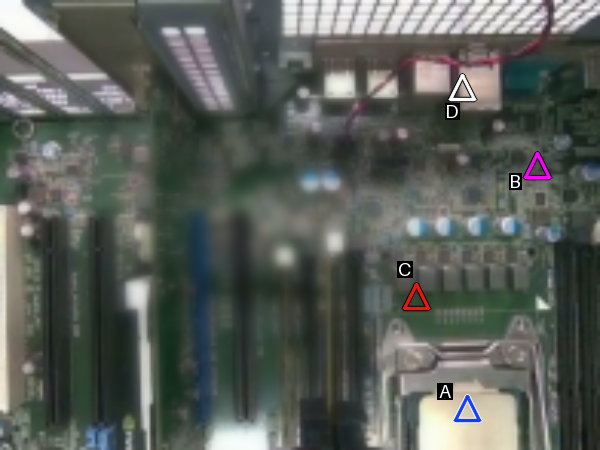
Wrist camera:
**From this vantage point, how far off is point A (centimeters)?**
21.6 centimeters

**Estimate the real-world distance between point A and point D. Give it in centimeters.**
13.5 centimeters

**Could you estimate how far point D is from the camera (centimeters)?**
19.8 centimeters

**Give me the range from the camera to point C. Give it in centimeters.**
22.4 centimeters

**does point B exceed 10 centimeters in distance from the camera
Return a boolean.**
true

